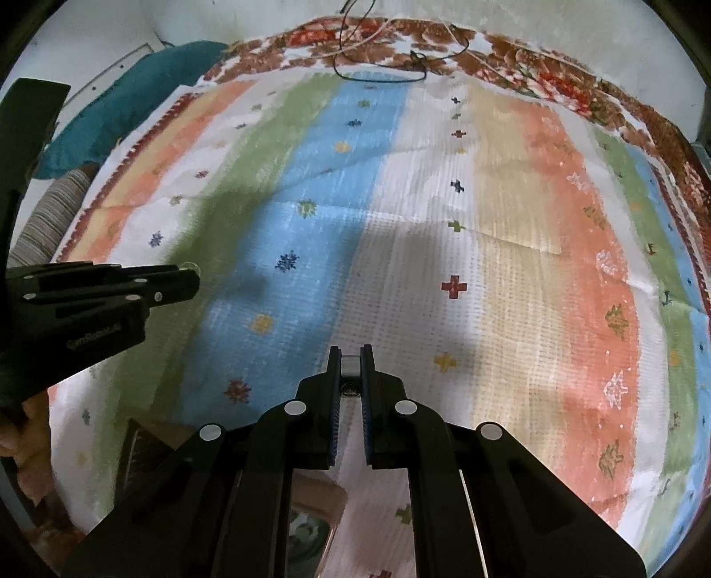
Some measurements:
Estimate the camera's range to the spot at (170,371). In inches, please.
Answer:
7.5
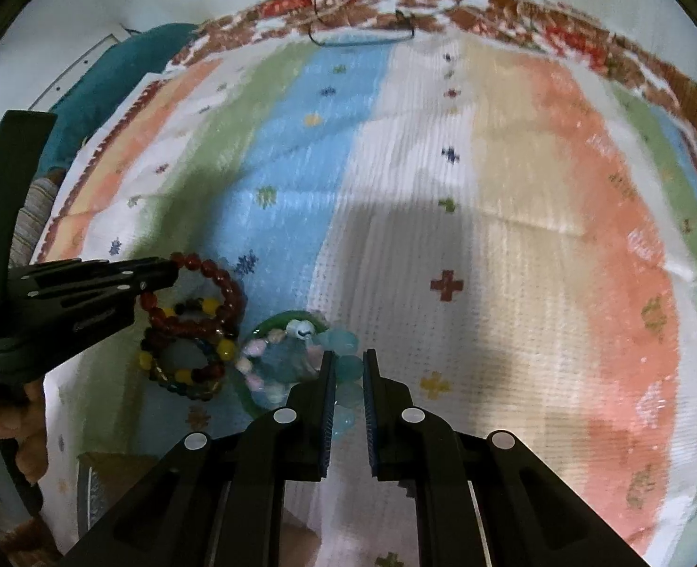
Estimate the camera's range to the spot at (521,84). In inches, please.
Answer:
10.2
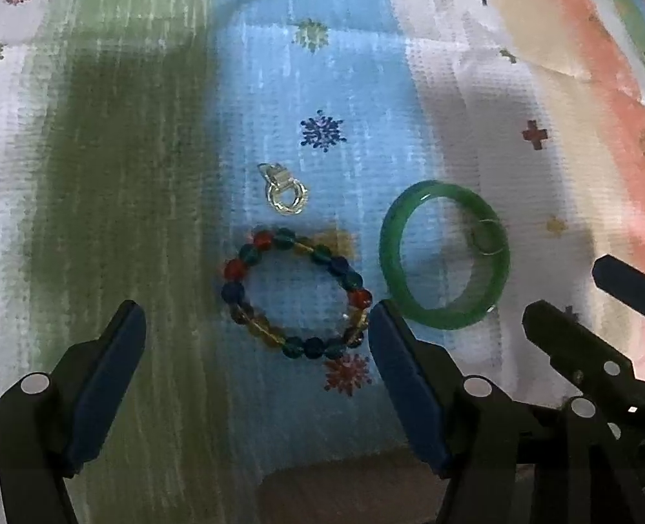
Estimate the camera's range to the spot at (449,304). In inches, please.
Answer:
7.6
